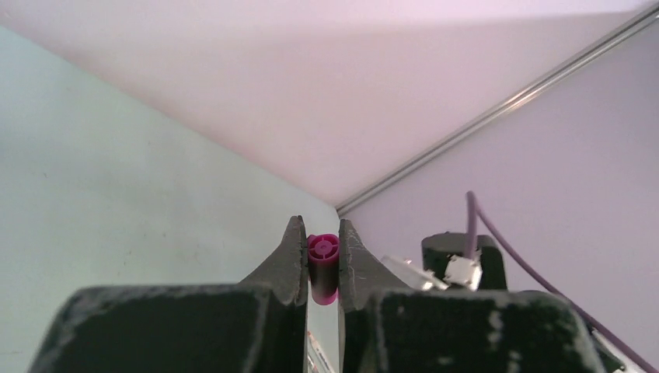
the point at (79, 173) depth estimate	15.5 inches
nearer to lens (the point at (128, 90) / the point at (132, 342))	The point at (132, 342)
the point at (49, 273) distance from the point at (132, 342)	15.0 inches
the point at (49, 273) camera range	12.3 inches
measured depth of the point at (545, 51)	30.3 inches
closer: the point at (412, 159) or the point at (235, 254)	The point at (235, 254)
